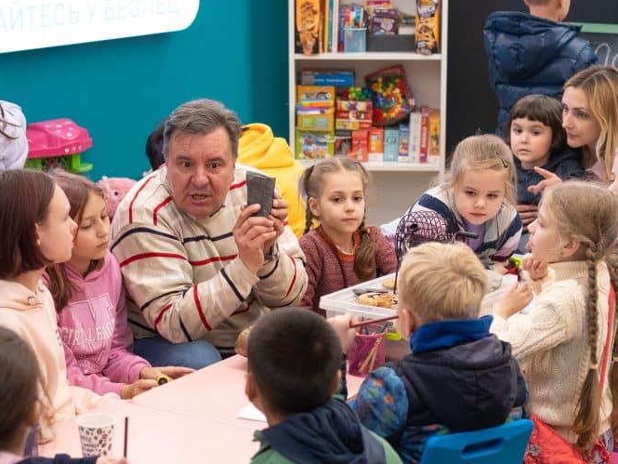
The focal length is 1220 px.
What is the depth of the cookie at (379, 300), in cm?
336.3
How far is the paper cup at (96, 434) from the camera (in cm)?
248.2
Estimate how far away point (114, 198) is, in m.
4.938
